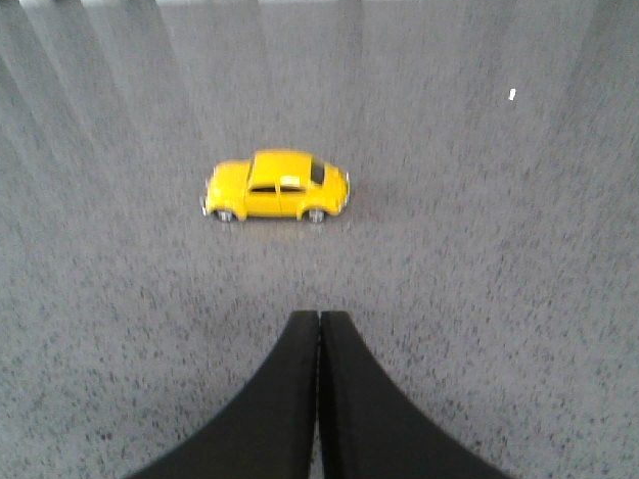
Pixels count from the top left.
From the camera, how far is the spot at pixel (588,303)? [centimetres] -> 31.6 centimetres
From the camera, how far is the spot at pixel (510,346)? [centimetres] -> 30.1 centimetres
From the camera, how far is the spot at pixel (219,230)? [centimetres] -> 37.5 centimetres
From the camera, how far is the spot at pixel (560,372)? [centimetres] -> 28.9 centimetres
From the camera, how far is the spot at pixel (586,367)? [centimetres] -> 29.0 centimetres
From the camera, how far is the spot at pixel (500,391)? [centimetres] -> 28.5 centimetres
